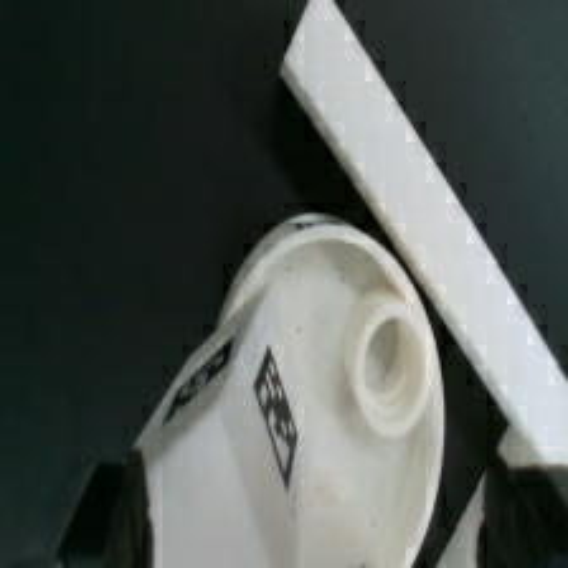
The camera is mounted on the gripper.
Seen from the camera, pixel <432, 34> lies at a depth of 18 centimeters.
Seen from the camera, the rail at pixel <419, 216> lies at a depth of 16 centimeters.
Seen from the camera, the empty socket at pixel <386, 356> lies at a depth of 19 centimeters.
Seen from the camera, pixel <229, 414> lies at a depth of 9 centimeters.
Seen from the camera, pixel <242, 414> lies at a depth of 10 centimeters.
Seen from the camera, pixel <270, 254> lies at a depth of 16 centimeters.
